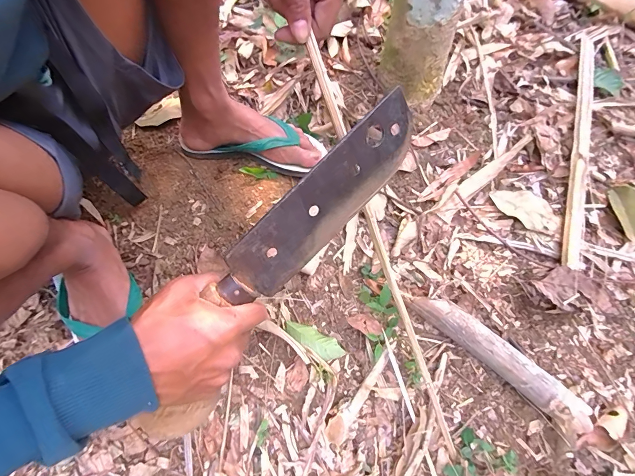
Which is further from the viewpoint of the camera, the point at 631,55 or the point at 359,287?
the point at 631,55

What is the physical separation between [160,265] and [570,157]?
67.5 centimetres

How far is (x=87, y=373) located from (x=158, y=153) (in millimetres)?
429

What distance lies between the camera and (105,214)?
1.705 ft

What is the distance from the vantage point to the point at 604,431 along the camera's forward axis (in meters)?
0.40

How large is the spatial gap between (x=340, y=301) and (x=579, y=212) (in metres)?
0.40

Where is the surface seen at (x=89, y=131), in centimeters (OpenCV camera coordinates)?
(-26.3, -12.3, 39.9)

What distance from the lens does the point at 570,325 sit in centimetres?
47.4

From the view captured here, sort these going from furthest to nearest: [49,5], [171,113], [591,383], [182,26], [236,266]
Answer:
[171,113], [591,383], [182,26], [49,5], [236,266]

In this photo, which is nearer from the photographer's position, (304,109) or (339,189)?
(339,189)

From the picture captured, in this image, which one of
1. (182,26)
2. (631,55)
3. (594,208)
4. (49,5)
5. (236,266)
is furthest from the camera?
(631,55)

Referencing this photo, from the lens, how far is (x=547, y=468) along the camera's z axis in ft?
1.30

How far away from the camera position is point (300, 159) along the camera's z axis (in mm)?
536

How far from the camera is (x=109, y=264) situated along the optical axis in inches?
17.08

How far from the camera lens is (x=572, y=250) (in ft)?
1.70

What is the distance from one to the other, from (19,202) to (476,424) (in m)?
0.50

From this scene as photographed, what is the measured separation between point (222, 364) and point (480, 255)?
423 mm

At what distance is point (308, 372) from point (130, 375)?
0.24 meters

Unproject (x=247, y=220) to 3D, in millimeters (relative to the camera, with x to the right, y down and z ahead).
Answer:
(-106, -26, 521)

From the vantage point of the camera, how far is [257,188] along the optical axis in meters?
0.54

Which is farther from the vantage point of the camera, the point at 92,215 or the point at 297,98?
the point at 297,98

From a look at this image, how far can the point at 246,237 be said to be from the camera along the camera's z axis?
0.29 metres

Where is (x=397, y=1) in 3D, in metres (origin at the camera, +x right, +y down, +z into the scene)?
(0.120, -0.354, 0.516)
